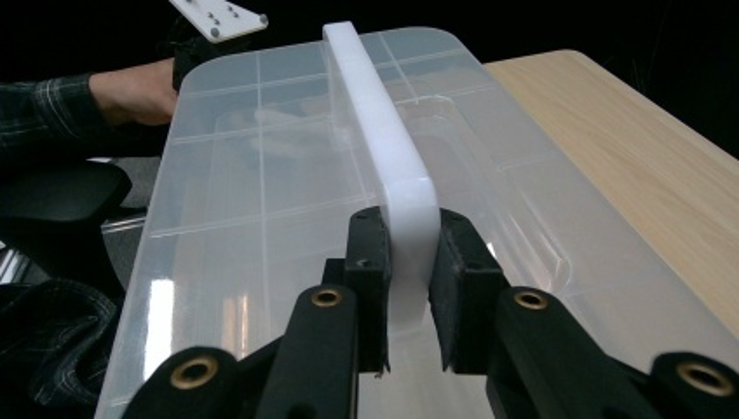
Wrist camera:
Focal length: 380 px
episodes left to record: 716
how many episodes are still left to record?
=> 716 episodes
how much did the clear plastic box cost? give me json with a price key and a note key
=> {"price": null, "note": "can't tell the price from a photo"}
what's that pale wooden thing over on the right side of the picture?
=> it looks like a light wood tabletop.
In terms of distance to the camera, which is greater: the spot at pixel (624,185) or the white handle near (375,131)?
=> My answer is the spot at pixel (624,185).
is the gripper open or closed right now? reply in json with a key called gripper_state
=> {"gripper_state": "closed"}
